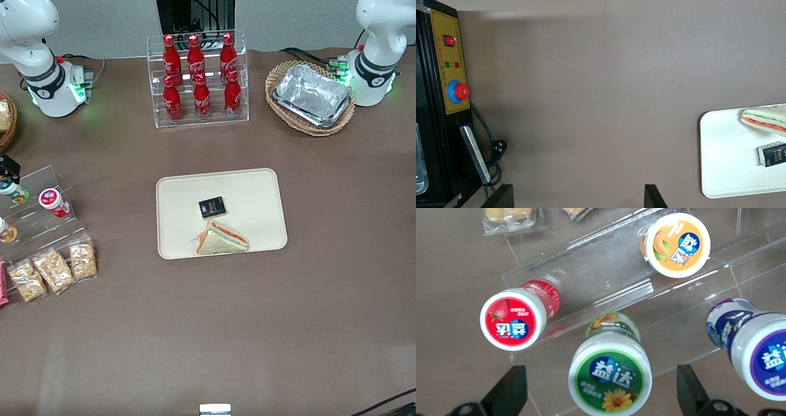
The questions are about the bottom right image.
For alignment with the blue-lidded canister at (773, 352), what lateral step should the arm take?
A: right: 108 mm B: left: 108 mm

A

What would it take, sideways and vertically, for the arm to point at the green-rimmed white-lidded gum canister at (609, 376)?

Right: 3 mm, then down: 10 mm.

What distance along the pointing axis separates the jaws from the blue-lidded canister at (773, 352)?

9 mm.

